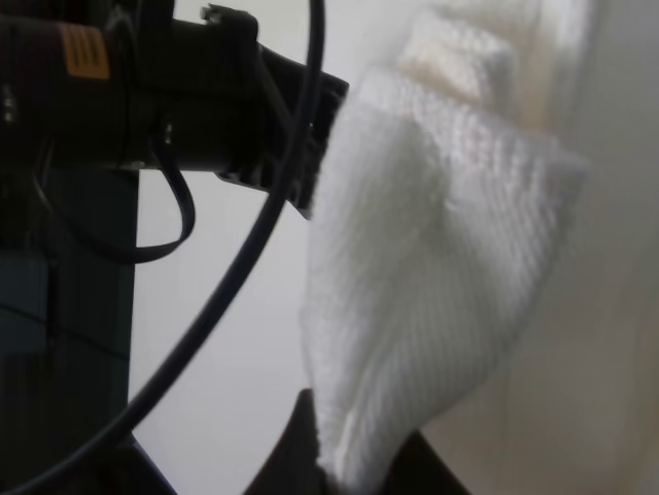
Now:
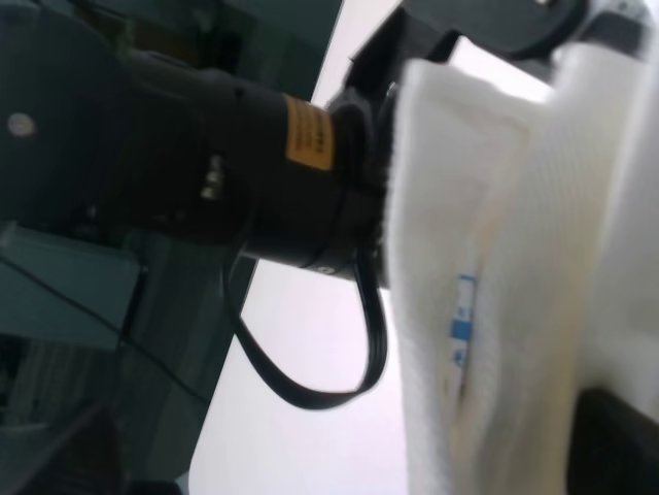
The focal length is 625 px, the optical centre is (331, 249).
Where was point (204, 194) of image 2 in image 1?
[6, 118]
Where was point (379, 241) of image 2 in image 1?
[168, 129]
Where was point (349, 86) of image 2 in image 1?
[115, 3]
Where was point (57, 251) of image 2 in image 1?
out of view
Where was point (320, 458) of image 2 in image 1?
[229, 356]
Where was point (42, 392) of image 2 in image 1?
out of view
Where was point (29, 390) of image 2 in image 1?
out of view
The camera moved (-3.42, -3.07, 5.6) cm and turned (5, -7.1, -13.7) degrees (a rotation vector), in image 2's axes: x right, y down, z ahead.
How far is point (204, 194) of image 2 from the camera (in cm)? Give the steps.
In image 1: (6, 118)
Lens distortion: small
Corrected for the turn = (6, 118) rotated by (-5, 7.1, 13.7) degrees = (134, 120)
Parallax in y = 120 − 194 = -74 px
Pixels from centre = 120 − 249 = -129 px
Depth = (focal length × move down − pixels from centre × move ahead) ÷ parallax = (625 × (-3.07) − (-129) × 5.6) ÷ (-74) = (-1918.75 − (-722.4)) ÷ (-74) = -1196.35 ÷ (-74) = 16.2 cm
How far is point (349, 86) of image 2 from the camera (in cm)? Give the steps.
In image 1: (115, 3)
Lens distortion: small
Corrected for the turn = (115, 3) rotated by (-5, 7.1, 13.7) degrees = (257, 37)
Parallax in x = 257 − 349 = -92 px
Pixels from centre = 257 − 331 = -74 px
Depth = (focal length × move right − pixels from centre × move ahead) ÷ parallax = (625 × (-3.42) − (-74) × 5.6) ÷ (-92) = (-2137.5 − (-414.4)) ÷ (-92) = -1723.1 ÷ (-92) = 18.7 cm
